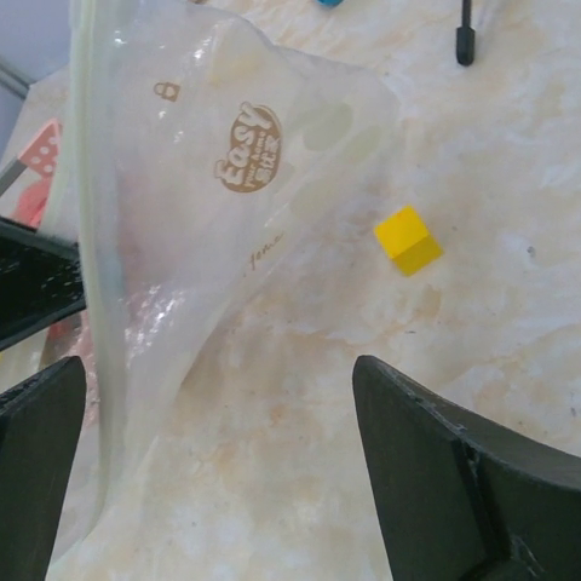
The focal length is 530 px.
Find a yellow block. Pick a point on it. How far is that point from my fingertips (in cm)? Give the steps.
Where the fingertips would meet: at (218, 366), depth ≈ 14.9 cm
Yellow block: at (407, 239), depth ≈ 28.8 cm
Ahead = object depth − fingertip depth = 28.8 − 14.9 = 13.9 cm
Right of the fingertips ≈ 10.0 cm
Down from the fingertips ≈ -5.1 cm
Straight-line distance = √(ahead² + right² + down²) = √(13.9² + 10.0² + (-5.1)²) = 17.9 cm
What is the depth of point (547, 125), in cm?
28.8
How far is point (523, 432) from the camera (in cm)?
24.0
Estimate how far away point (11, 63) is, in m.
0.847
